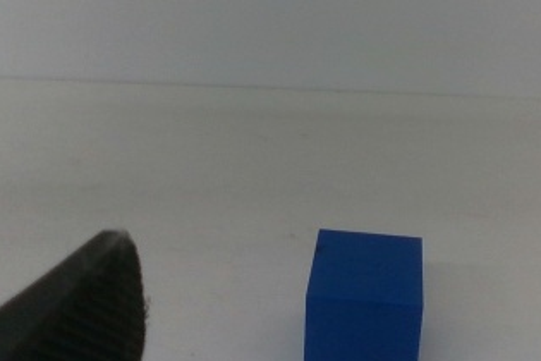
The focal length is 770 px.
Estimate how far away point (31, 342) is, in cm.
8.3
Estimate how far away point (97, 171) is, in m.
0.525
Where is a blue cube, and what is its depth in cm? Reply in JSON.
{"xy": [366, 303], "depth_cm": 32.4}
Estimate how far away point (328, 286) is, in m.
0.330
